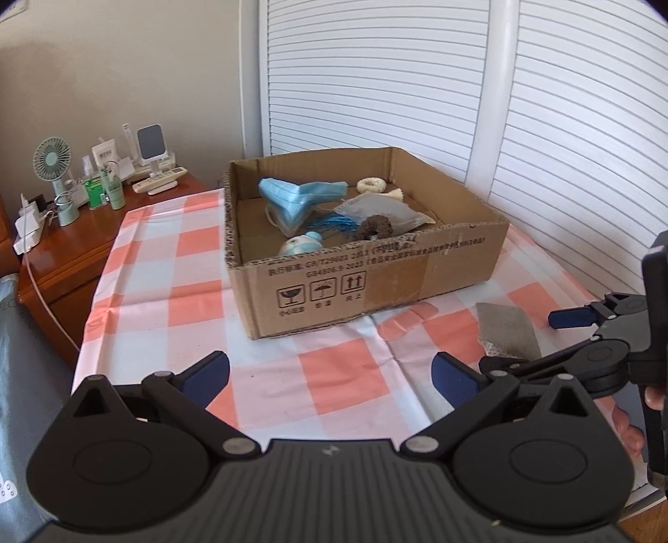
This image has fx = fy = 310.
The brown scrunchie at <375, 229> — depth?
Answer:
about 300 mm
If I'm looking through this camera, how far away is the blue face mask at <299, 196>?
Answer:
about 297 mm
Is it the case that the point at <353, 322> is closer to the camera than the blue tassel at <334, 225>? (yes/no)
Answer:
yes
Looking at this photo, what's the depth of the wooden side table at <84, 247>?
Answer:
about 446 mm
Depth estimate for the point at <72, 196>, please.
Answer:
about 538 mm
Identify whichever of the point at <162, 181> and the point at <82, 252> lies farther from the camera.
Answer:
the point at <162, 181>
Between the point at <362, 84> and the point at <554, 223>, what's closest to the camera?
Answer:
the point at <554, 223>
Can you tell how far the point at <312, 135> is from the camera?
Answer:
about 803 mm
